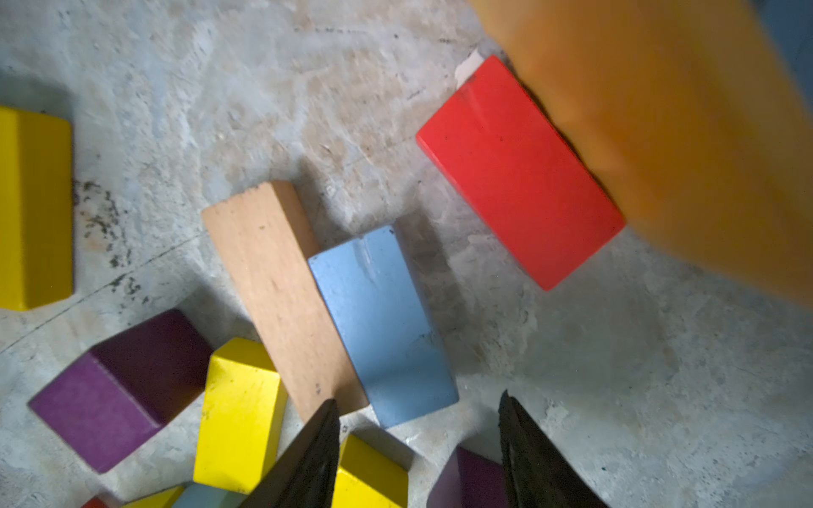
What would a ruler say the blue block at <362, 274> is, lengthwise? (in centimetres) Digits only. 5.9
What's the grasp width for the blue block at <362, 274>? (in centimetres) Digits only. 2.8
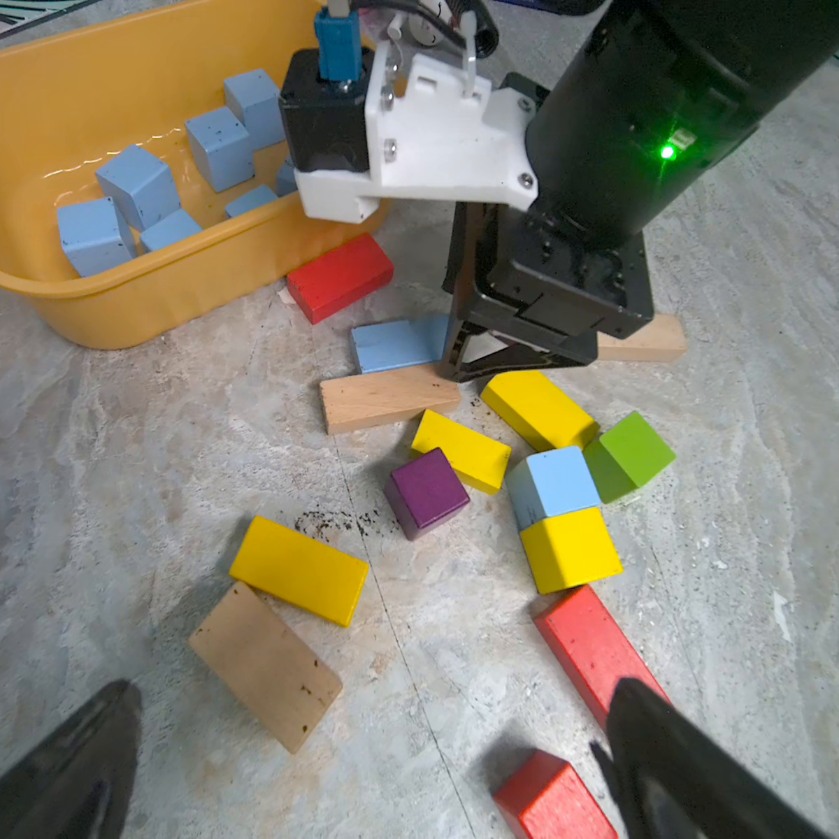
What's the grasp width for the blue brick at <551, 487>? (in centimetres) Digits only. 4.0
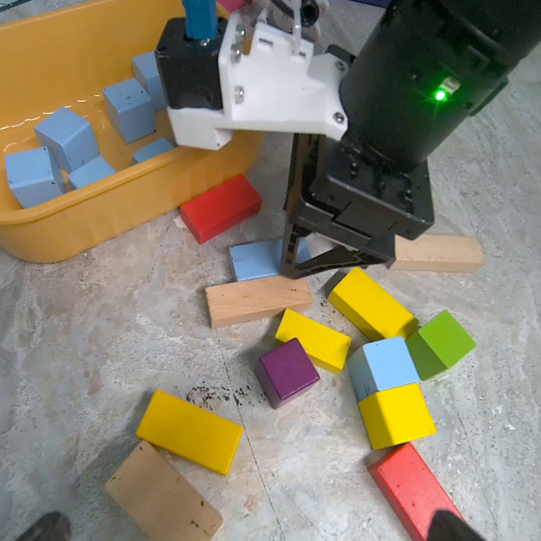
What's the grasp width for the purple cube at <287, 373>? (in centimetres) Digits only. 3.4
